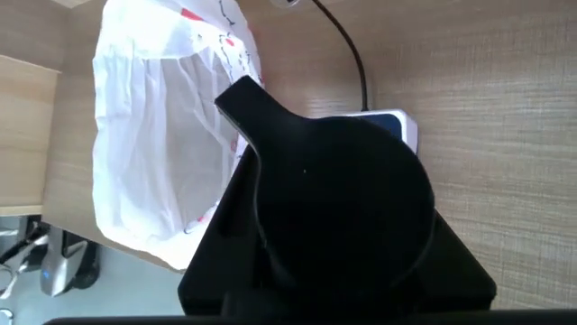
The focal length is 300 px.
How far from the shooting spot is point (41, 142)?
24.95 inches

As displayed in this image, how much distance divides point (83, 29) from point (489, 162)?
76.2 cm

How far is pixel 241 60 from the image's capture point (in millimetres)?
307

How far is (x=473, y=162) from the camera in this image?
0.825 feet

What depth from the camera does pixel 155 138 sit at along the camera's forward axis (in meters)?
0.426

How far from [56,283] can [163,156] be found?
1.693m

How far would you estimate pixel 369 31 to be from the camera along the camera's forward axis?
0.308 m

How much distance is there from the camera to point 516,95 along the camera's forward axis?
241 millimetres

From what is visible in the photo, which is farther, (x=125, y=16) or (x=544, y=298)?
(x=125, y=16)

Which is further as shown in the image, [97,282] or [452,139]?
[97,282]

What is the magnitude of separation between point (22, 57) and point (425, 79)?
732 mm

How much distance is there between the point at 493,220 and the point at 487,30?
16.4cm

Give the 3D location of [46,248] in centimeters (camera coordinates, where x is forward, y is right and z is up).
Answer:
(158.9, -132.0, -47.4)

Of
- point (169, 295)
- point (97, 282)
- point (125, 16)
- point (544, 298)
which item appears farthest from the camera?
point (97, 282)

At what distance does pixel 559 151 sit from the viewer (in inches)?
8.84

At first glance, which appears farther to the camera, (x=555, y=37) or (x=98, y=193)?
(x=98, y=193)

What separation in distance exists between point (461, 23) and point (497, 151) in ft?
0.393

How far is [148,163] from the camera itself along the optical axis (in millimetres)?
412

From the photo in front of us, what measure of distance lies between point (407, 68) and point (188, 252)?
0.990 feet

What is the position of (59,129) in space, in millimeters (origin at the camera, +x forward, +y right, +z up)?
(628, -493, 70)

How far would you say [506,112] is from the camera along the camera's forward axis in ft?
0.798

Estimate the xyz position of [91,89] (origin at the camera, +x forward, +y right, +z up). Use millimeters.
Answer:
(578, -390, 143)

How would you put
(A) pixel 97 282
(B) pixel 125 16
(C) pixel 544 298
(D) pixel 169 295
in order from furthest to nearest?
(A) pixel 97 282
(D) pixel 169 295
(B) pixel 125 16
(C) pixel 544 298
